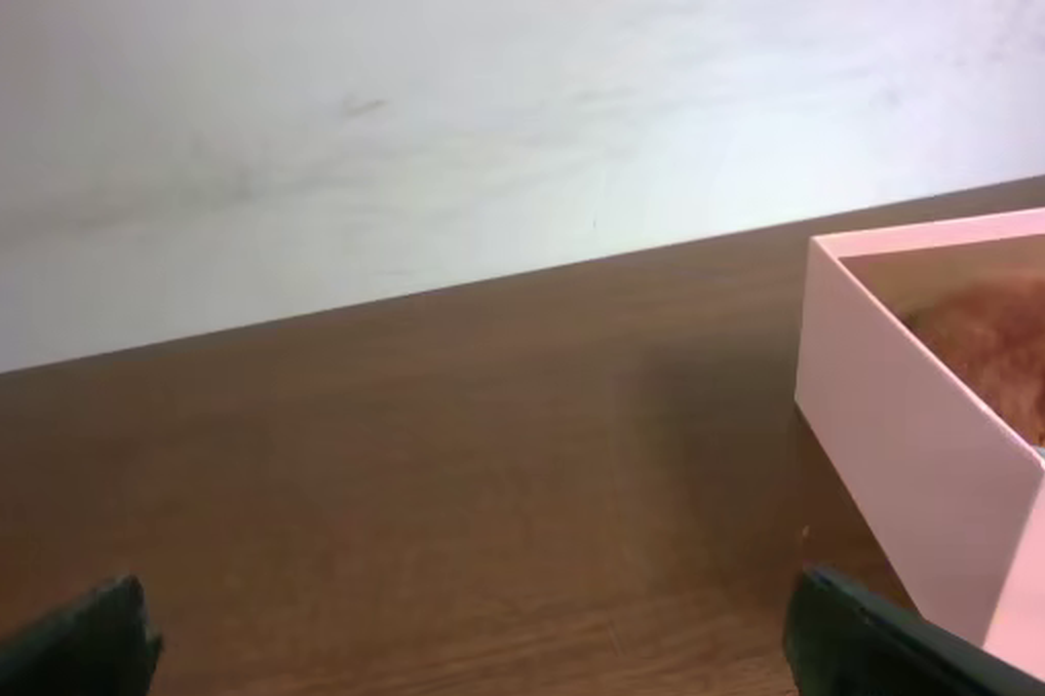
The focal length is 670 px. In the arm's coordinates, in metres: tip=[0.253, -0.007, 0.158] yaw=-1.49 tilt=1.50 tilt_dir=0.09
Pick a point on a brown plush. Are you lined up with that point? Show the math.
Brown plush: pixel (1029, 339)
Where the gripper would land, going straight down: below the picture
Gap right in the picture ≈ 0.232 m
Gap up in the picture ≈ 0.192 m
Picture right, in the arm's axes = (cos(yaw), sin(yaw)) = (cos(-1.49), sin(-1.49)) = (0.081, -0.997)
Picture up, in the arm's axes = (-sin(yaw), cos(yaw)) = (0.997, 0.081)
Move = gap right * picture right + gap up * picture up = 0.232 * (0.081, -0.997) + 0.192 * (0.997, 0.081) = (0.210, -0.216) m
Goal = tip + move = (0.253, -0.007) + (0.210, -0.216) = (0.463, -0.223) m
Distance to move = sqrt(0.210^2 + (-0.216)^2) = 0.301 m
Lined up (within 0.02 m)? 0.301 >= 0.02, so no
